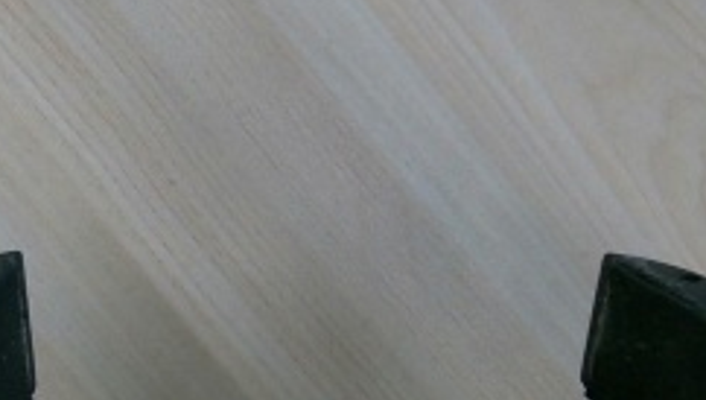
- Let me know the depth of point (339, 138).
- 0.143 metres
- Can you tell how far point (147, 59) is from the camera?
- 0.133 metres
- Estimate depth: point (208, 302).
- 0.129 metres
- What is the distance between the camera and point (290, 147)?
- 0.140 metres
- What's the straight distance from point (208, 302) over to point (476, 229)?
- 0.063 metres
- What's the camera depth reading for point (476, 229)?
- 0.150 metres
